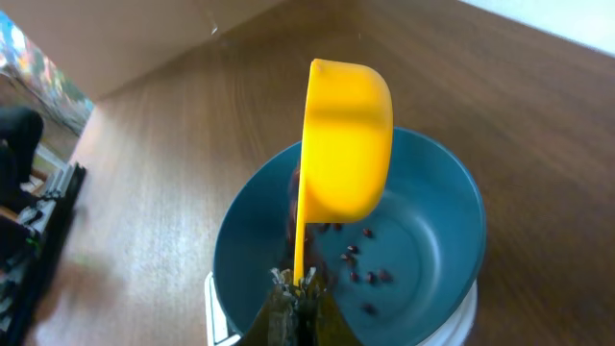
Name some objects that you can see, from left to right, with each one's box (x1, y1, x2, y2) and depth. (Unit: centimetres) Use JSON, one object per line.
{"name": "blue bowl", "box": [213, 128, 486, 345], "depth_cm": 22.8}
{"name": "dark brown bean", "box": [361, 303, 377, 315], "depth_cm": 21.7}
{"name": "dark brown bean", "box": [379, 269, 393, 283], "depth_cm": 22.7}

